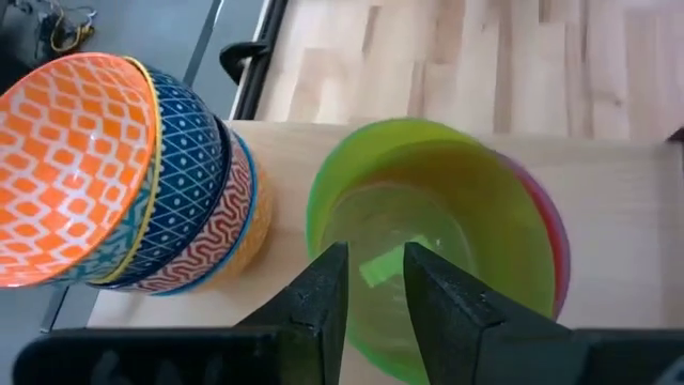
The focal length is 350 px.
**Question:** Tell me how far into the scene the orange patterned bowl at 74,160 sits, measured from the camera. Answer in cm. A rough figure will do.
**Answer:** 21 centimetres.

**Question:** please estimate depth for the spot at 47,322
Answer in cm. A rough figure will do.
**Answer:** 142 centimetres from the camera.

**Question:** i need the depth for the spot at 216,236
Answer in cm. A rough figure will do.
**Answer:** Estimated at 18 centimetres.

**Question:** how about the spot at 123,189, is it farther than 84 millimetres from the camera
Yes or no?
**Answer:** yes

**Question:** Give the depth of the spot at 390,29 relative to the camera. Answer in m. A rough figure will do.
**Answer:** 0.47 metres.

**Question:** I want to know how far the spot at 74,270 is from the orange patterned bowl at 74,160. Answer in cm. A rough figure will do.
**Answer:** 10 centimetres

